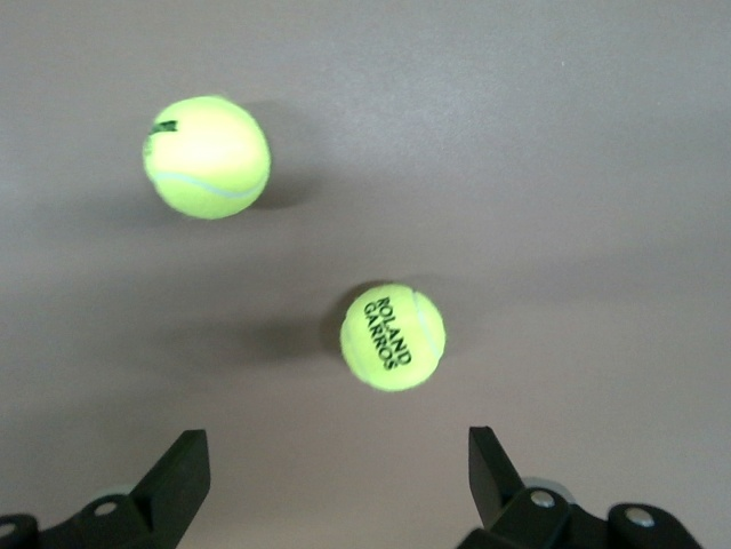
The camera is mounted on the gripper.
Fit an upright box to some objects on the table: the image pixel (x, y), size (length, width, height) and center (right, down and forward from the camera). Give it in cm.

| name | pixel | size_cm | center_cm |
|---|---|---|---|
| yellow tennis ball | [206, 157] | [6.3, 6.2, 5.7] | [-8.7, -6.7, 25.7] |
| yellow tennis ball | [393, 336] | [6.3, 6.1, 5.7] | [1.6, 3.6, 29.2] |

